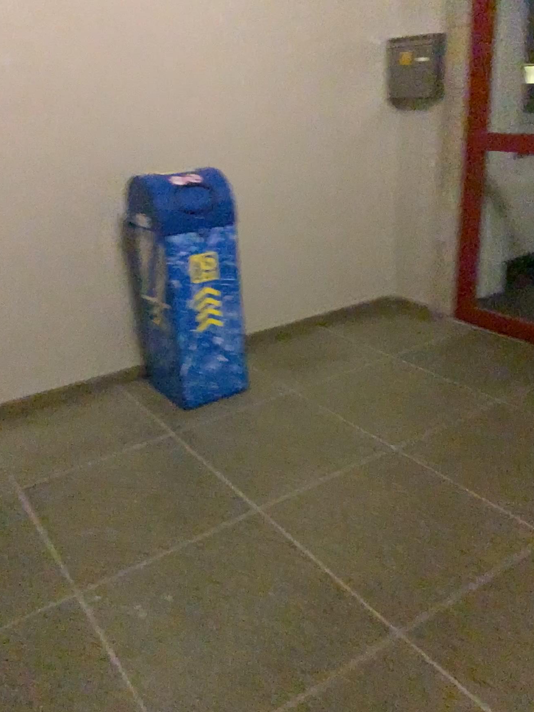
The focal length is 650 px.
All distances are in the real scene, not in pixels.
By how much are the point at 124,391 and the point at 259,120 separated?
5.25ft

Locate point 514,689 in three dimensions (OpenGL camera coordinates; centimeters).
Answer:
(61, -83, -160)

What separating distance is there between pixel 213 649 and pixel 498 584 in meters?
0.86

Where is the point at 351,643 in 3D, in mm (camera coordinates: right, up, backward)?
(231, -784, -1772)

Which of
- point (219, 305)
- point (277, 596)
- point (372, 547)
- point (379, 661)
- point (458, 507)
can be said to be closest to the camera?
point (379, 661)

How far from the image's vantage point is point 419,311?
4194mm

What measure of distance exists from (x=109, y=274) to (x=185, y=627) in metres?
1.93

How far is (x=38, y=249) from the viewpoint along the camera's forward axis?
309 cm

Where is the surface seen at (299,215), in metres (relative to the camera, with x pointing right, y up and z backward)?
(0.19, 0.81, -3.78)

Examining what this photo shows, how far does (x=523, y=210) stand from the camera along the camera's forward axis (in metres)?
4.07

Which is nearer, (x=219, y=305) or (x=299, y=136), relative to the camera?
(x=219, y=305)

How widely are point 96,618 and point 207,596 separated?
329 mm

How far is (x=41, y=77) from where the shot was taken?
9.44ft

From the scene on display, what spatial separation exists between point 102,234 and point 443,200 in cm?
206

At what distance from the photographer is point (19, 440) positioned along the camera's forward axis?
2939 millimetres

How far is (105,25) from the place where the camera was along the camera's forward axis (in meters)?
2.97

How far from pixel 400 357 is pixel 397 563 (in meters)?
1.66

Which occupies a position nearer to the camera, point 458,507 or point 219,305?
point 458,507

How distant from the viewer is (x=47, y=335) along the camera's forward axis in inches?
127

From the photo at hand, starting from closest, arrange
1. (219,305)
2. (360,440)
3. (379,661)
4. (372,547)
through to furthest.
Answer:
(379,661), (372,547), (360,440), (219,305)

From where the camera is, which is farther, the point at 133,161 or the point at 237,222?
the point at 237,222

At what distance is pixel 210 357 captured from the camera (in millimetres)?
3176

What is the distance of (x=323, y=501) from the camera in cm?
239
